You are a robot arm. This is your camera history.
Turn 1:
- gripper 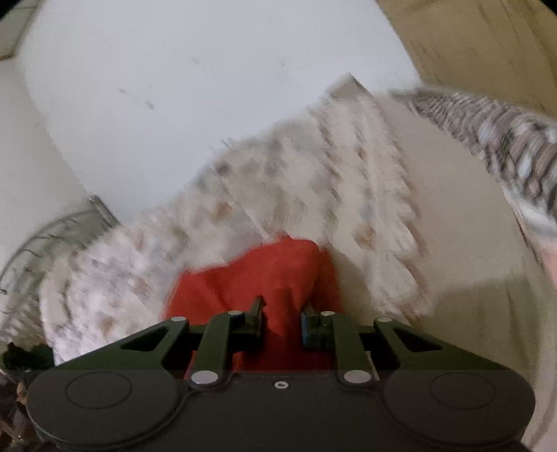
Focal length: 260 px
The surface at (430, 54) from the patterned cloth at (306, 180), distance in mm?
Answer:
939
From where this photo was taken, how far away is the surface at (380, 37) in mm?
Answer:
937
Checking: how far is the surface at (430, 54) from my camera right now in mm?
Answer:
747
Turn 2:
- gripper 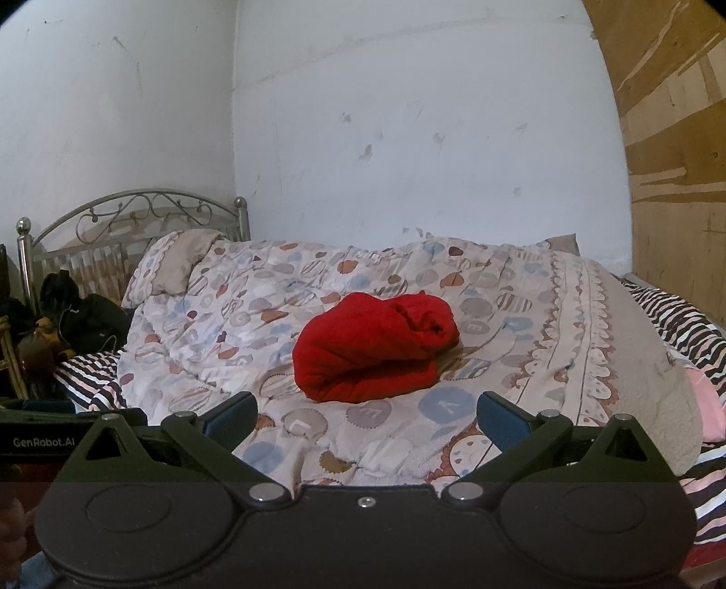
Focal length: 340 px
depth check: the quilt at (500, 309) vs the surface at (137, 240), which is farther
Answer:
surface at (137, 240)
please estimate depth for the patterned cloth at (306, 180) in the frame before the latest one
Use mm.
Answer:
450
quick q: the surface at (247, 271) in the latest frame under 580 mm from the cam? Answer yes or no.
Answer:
No
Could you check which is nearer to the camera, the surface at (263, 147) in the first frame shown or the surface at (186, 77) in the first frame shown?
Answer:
surface at (263, 147) in the first frame shown
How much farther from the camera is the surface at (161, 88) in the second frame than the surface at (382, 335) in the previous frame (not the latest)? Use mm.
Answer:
1299
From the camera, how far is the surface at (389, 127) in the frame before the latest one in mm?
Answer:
411
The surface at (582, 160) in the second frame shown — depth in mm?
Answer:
1294
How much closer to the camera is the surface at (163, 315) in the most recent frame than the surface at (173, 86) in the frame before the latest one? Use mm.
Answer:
273
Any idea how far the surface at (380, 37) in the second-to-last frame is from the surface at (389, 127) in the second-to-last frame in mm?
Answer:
1011
